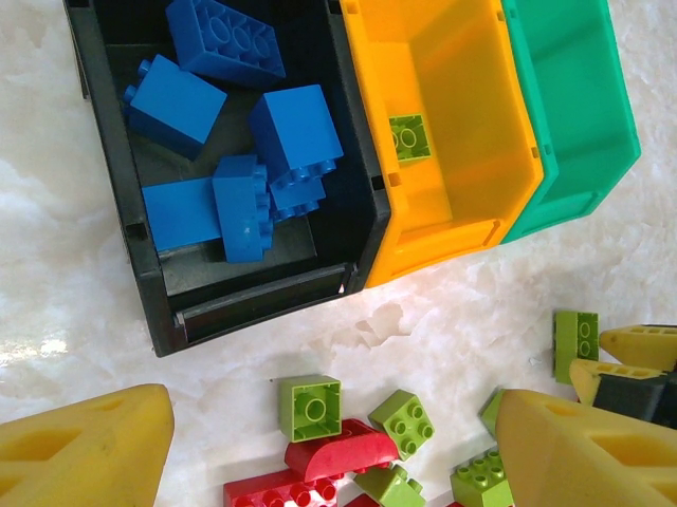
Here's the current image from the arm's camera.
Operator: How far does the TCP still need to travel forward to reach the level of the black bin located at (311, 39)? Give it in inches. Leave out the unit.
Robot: 6.9
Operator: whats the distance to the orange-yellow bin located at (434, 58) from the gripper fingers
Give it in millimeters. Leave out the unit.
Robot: 285
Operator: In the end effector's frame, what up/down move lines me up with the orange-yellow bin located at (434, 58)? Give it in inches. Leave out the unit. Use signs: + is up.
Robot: 2.7
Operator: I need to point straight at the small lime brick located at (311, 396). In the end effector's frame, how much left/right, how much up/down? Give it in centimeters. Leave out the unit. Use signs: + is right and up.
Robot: [-1.3, -10.8]
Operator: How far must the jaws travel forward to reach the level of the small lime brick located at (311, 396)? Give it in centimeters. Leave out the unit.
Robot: 11.3
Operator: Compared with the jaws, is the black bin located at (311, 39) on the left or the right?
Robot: left
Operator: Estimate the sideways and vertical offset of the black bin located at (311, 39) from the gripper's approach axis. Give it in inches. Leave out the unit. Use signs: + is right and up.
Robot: [-0.5, 3.1]
